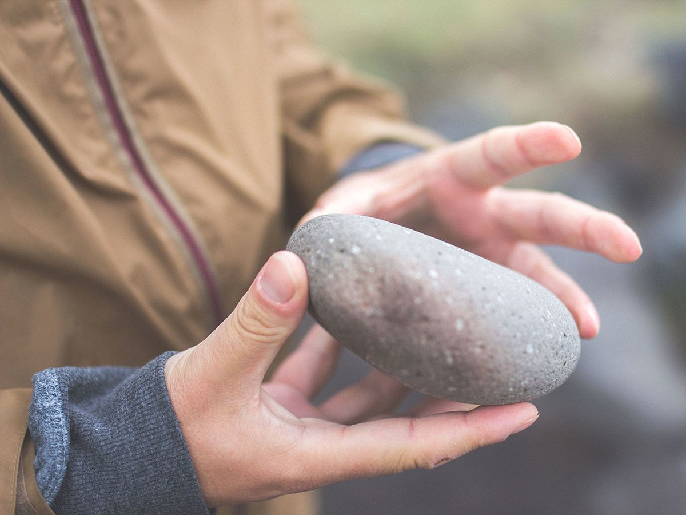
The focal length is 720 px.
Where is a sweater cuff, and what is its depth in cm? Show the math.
Position in the image: (379, 157)
Edge pixels: (340, 169), (425, 148)
Size in pixels = √((425 − 340)² + (169 − 148)²) = 88 px
Real size ≈ 5.0 cm
Depth = focal length × real size ÷ size in pixels = 720 × 5.0 ÷ 88 = 40.9 cm
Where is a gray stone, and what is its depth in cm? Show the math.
Position in the image: (435, 311)
Edge pixels: (287, 247), (570, 373)
Size in pixels = √((570 − 287)² + (373 − 247)²) = 310 px
Real size ≈ 10.8 cm
Depth = focal length × real size ÷ size in pixels = 720 × 10.8 ÷ 310 = 25.1 cm
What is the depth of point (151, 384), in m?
0.255
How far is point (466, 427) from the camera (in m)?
0.261
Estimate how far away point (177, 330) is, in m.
0.342
